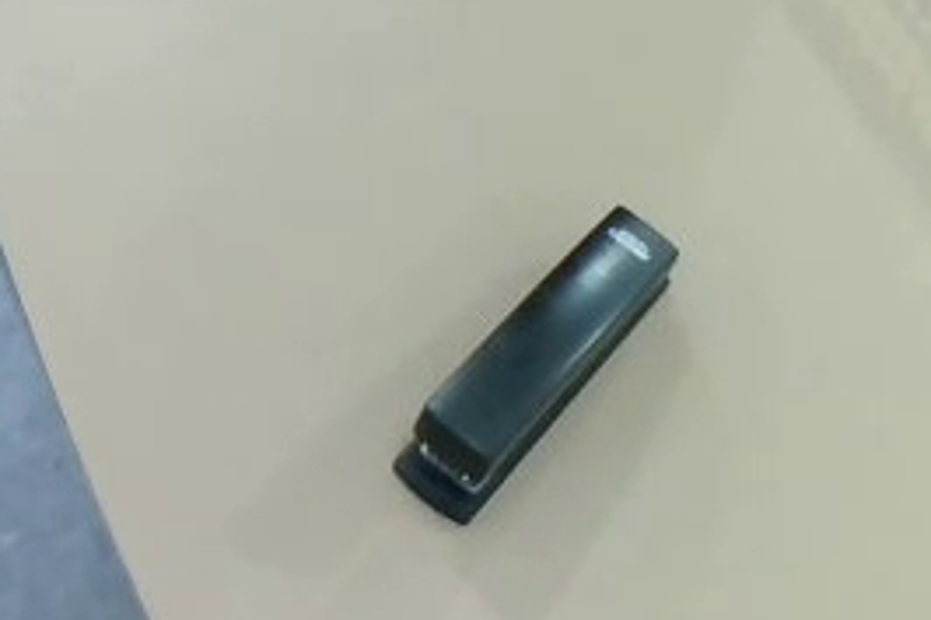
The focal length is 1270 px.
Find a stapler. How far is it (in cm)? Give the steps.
Location: (540, 362)
Edge pixels: (420, 494), (648, 224)
Span in the image = sqrt((648 - 420)^2 + (494 - 224)^2) = 353 px
True span: about 11.9 cm
Depth = focal length * true span / span in the image = 1270 * 11.9 / 353 = 42.8 cm
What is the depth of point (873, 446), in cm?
46.5
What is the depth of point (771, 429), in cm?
45.9
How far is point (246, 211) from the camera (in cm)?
45.1
